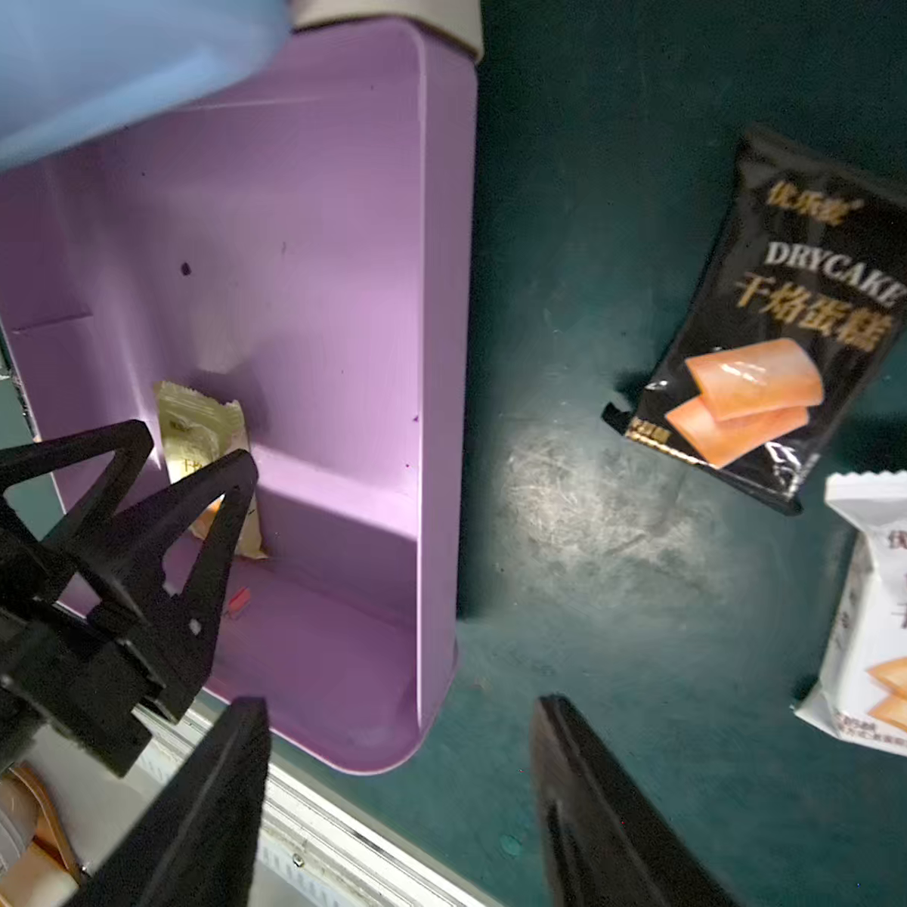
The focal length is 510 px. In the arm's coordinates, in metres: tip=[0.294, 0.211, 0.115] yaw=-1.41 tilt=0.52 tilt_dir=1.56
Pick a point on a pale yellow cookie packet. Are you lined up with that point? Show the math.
Pale yellow cookie packet: pixel (195, 440)
Going straight down, the gripper lands at: (530, 495)
Offset right in the picture: about -0.143 m
Offset up in the picture: about 0.001 m
Picture right, in the arm's axes = (cos(yaw), sin(yaw)) = (cos(-1.41), sin(-1.41)) = (0.160, -0.987)
Picture up, in the arm's axes = (-sin(yaw), cos(yaw)) = (0.987, 0.160)
Move = offset right * picture right + offset up * picture up = -0.143 * (0.160, -0.987) + 0.001 * (0.987, 0.160) = (-0.022, 0.141) m
Goal = tip + move = (0.294, 0.211) + (-0.022, 0.141) = (0.272, 0.352) m
Distance to move = sqrt((-0.022)^2 + 0.141^2) = 0.143 m
Lined up (within 0.02 m)? 0.143 >= 0.02, so no
